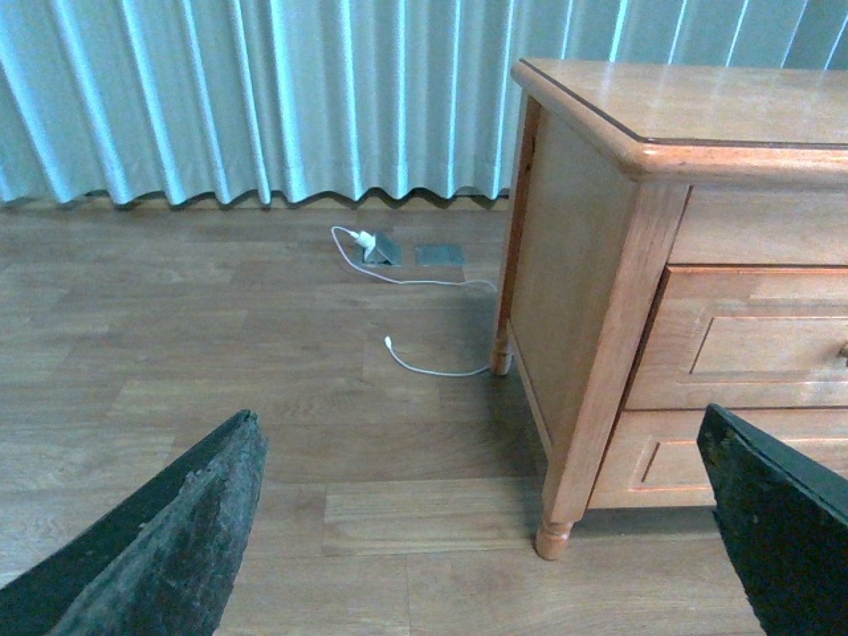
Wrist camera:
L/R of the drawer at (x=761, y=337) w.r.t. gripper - right
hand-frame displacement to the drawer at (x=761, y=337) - 11.1 inches right, 6.5 inches down, 12.1 inches forward
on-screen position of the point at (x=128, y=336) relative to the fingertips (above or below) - above
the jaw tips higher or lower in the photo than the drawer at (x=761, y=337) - lower
